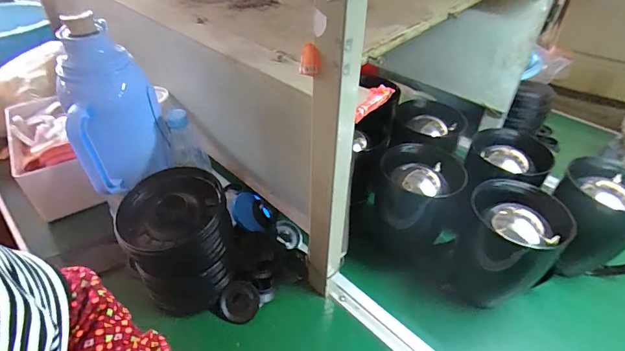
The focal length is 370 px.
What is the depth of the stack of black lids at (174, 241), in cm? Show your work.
Endpoints: (176, 167), (176, 316)
Actual size ≈ 21.8 cm
Size in pixels = 316 − 167 = 149 px
Distance = focal length × actual size / size in pixels = 370 × 21.8 / 149 = 54.1 cm
